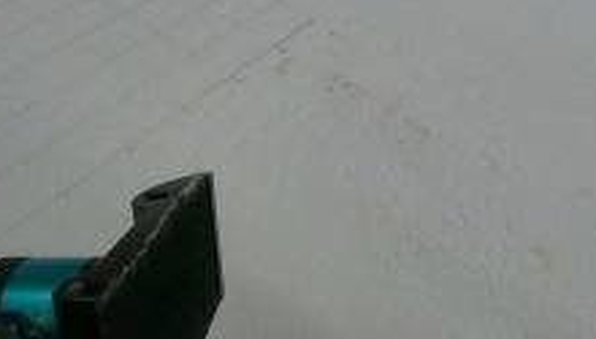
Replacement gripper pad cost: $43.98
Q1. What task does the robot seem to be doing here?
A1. No clear task is visible.

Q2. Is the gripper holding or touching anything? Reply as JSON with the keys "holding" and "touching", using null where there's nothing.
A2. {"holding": null, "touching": null}

Q3. What's the camera's distance to the spot @ [442, 66], in centimetres? Number only.
A3. 22.6

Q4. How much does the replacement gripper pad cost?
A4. $43.98

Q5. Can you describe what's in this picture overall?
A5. A pale, whitish-grey surface fills most of the view, with faint straight lines toward the upper left and a few brownish smudges. At the lower left, a dark, angular gripper part with a teal metallic section pokes into the frame. No loose objects are visible on the surface.

